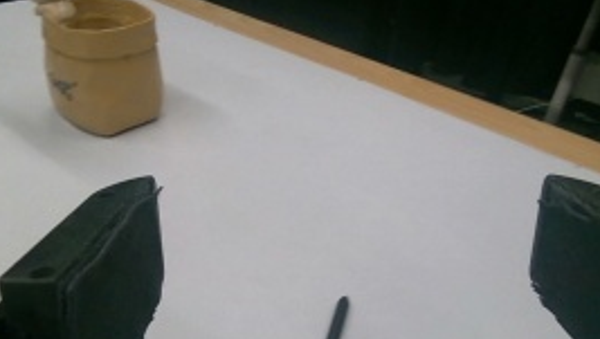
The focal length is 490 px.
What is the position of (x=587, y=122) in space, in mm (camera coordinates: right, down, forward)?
(1078, -177, 1816)

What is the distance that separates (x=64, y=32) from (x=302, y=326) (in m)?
0.23

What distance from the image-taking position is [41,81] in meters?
0.41

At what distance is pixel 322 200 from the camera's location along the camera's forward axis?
305mm

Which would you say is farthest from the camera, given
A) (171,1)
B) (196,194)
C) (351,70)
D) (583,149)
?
(171,1)

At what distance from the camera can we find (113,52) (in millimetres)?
311

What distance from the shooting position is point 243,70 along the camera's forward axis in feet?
1.51

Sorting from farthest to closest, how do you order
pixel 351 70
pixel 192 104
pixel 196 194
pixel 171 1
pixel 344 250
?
1. pixel 171 1
2. pixel 351 70
3. pixel 192 104
4. pixel 196 194
5. pixel 344 250

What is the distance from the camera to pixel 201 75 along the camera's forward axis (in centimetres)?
44.2

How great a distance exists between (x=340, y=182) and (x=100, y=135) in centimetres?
17.1

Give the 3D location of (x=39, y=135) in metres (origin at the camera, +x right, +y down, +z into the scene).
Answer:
(-0.180, -0.023, 0.337)

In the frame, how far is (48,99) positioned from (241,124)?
0.15 meters

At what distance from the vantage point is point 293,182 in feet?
1.04

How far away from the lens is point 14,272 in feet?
0.20

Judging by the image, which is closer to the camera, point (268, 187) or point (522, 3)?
point (268, 187)

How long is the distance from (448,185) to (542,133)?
16.9 cm

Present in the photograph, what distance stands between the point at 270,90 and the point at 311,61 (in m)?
0.09

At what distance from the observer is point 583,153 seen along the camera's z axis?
16.41 inches

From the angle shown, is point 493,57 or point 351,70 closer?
point 351,70

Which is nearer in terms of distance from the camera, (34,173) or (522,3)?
(34,173)

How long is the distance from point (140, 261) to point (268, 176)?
24.0 centimetres

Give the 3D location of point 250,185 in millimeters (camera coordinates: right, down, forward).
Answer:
(-31, 10, 312)

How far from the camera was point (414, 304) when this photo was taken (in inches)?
9.49
